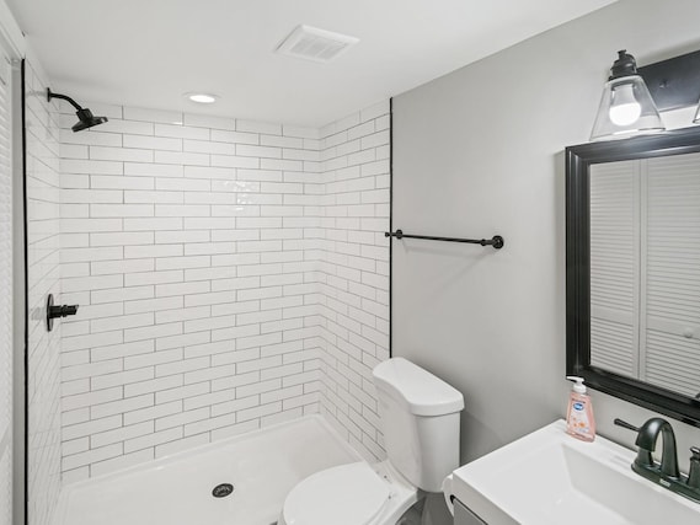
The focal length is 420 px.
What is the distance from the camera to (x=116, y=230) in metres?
2.47

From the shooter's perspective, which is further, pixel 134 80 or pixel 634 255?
pixel 134 80

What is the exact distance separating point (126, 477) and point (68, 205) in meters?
1.65

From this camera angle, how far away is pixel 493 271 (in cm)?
169

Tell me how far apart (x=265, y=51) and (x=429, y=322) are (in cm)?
141

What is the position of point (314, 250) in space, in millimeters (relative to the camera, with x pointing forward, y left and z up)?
(3130, 266, 93)

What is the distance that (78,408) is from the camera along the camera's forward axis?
8.01 feet

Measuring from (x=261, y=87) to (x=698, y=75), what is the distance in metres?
1.76

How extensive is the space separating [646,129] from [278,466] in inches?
102

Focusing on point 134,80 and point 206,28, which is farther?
point 134,80

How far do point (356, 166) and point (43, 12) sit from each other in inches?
64.5

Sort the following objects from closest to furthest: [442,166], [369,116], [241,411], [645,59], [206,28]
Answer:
[645,59], [206,28], [442,166], [369,116], [241,411]

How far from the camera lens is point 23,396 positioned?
4.69 ft

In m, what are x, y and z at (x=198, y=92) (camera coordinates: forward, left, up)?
(2.20, 0.79, 0.89)

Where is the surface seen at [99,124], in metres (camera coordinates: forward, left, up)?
(2.21, 1.32, 0.73)

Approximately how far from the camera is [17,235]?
144 cm

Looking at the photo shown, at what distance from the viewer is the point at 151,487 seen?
8.14 ft

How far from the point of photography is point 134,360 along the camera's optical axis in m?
2.57

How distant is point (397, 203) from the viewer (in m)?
2.26

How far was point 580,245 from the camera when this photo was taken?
1.37 m

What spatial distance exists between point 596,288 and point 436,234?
789 mm

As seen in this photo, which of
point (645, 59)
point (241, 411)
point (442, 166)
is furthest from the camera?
point (241, 411)

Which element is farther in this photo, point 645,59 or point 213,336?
point 213,336
